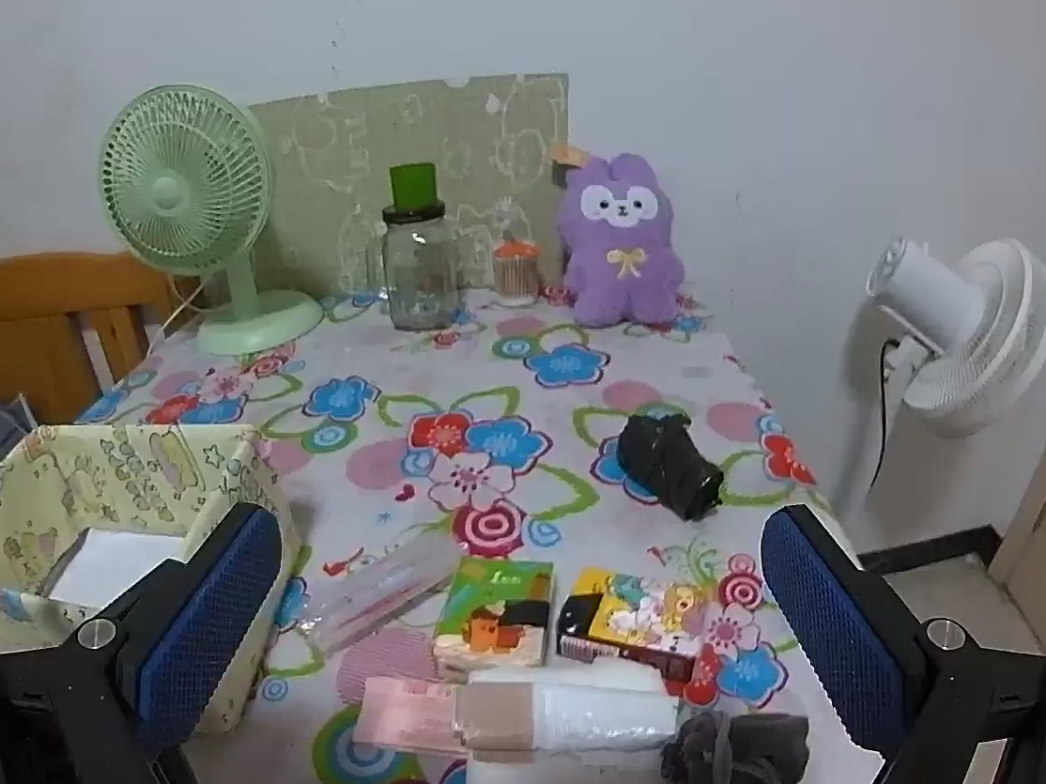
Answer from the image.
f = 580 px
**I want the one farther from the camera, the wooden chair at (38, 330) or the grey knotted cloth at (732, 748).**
It's the wooden chair.

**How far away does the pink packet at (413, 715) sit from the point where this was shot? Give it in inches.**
Roughly 9.1 inches from the viewpoint.

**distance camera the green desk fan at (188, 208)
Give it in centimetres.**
52.1 centimetres.

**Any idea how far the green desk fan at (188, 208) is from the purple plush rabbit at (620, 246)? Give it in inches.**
approx 18.6 inches

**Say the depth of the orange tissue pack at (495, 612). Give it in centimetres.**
Depth: 27.5 centimetres.

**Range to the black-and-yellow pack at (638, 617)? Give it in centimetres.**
Depth: 26.7 centimetres.

